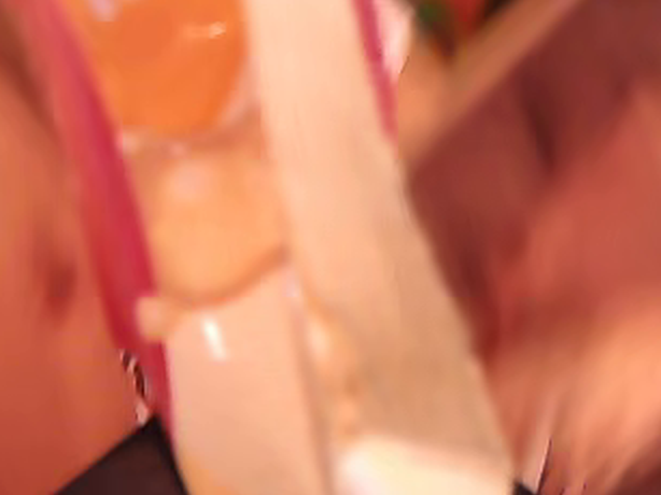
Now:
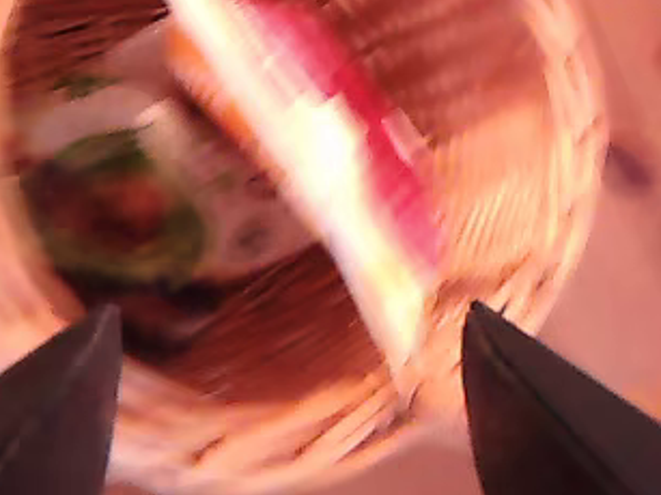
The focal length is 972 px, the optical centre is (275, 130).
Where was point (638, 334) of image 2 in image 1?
out of view
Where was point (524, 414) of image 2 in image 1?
on the gripper
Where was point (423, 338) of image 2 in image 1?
out of view
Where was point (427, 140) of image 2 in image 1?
out of view
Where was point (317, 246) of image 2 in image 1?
out of view
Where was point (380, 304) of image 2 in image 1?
out of view
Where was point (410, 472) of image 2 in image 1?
out of view
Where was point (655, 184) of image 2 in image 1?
out of view
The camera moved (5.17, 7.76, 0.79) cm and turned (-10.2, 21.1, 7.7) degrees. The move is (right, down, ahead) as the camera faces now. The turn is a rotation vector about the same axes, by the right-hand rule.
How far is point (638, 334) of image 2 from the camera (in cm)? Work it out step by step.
In image 1: out of view, so can't triangulate
Estimated depth ≈ 47.9 cm
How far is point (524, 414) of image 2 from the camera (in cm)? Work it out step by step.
In image 1: it moves with the camera, so can't triangulate
Estimated depth ≈ 10.6 cm
